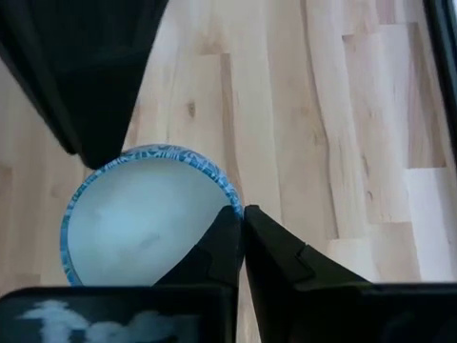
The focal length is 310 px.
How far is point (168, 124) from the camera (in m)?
0.36
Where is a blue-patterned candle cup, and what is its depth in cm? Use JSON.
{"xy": [146, 205], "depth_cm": 10.7}
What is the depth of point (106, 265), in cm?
10.3
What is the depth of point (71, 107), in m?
0.08
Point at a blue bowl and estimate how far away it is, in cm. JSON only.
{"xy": [165, 151], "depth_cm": 10.4}
